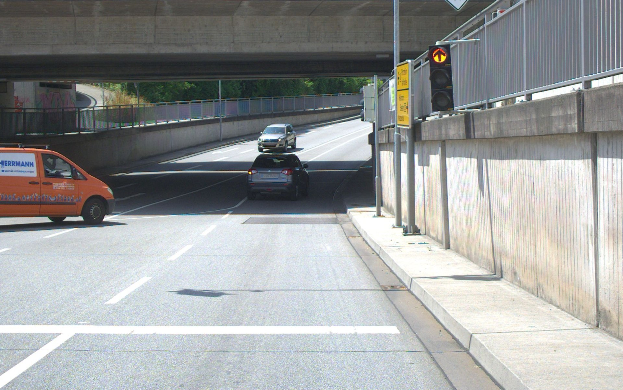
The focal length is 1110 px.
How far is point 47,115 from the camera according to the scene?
48579mm

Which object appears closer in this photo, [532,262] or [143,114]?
[532,262]

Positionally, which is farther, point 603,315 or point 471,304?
point 471,304

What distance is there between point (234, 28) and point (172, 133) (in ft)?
108

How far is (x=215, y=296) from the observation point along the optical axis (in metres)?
13.1

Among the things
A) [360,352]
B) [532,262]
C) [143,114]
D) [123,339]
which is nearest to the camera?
[360,352]

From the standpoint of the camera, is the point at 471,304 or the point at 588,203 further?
the point at 471,304

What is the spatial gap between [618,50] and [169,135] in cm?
5995

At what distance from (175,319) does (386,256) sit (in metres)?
8.04

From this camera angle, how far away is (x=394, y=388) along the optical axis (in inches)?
306

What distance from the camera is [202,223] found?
2697 cm

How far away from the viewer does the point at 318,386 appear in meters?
7.82

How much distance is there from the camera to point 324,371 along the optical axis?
8.32m

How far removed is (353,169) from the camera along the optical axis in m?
54.8

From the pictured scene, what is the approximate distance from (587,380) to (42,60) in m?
36.9

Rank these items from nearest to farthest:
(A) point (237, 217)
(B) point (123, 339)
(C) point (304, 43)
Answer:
(B) point (123, 339)
(A) point (237, 217)
(C) point (304, 43)

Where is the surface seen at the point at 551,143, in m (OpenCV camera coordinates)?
(2.39, -0.47, 10.95)

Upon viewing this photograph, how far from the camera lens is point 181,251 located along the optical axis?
19453 mm

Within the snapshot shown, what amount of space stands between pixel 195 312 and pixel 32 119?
36.8m

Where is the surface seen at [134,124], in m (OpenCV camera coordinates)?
(-9.87, -3.71, 62.77)

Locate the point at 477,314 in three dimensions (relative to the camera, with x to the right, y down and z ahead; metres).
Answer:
(1.58, 1.15, 10.42)

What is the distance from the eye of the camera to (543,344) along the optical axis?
28.3 ft

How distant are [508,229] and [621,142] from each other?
4.96 metres
